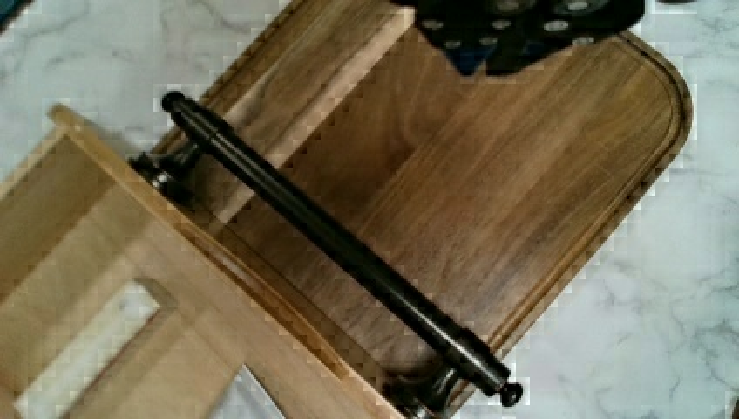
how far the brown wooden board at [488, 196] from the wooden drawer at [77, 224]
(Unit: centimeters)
Somewhere around 31.7 centimetres.

